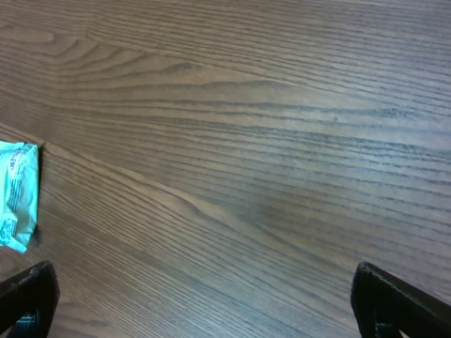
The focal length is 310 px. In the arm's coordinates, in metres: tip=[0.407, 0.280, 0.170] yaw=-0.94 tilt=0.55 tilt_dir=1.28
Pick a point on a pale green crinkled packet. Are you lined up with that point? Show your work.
Pale green crinkled packet: at (10, 179)
Going straight down, the gripper lands at: (275, 210)
Gap right in the picture ≈ -0.288 m
Gap up in the picture ≈ 0.021 m
Picture right, in the arm's axes = (cos(yaw), sin(yaw)) = (cos(-0.94), sin(-0.94)) = (0.590, -0.808)
Picture up, in the arm's axes = (-sin(yaw), cos(yaw)) = (0.808, 0.590)
Move = gap right × picture right + gap up × picture up = -0.288 × (0.590, -0.808) + 0.021 × (0.808, 0.590) = (-0.153, 0.245) m
New position = tip + move = (0.407, 0.280) + (-0.153, 0.245) = (0.254, 0.525) m
Length of the move = √((-0.153)² + 0.245²) = 0.289 m
Lined up (within 0.02 m)? 0.289 ≥ 0.02, so no
